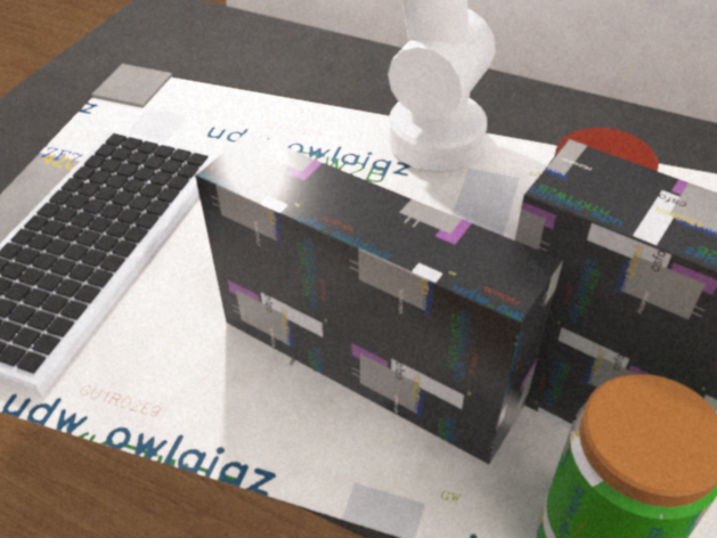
Taking depth into account, the tile at column 132, row 86 and the jar at column 630, row 487 are 700 mm apart.
The 3D distance between the box at column 377, row 290 and the surface at column 546, row 266 comes to 104 mm.
The segment joining the surface at column 104, row 302 and the surface at column 90, row 415 has a length of 103 mm.
In this image, the depth of the jar at column 630, row 487 is roughly 386 mm.
Judging by eye, the tile at column 132, row 86 is 875 mm from the camera.
The scene depth at the surface at column 552, row 355 is 529 mm.
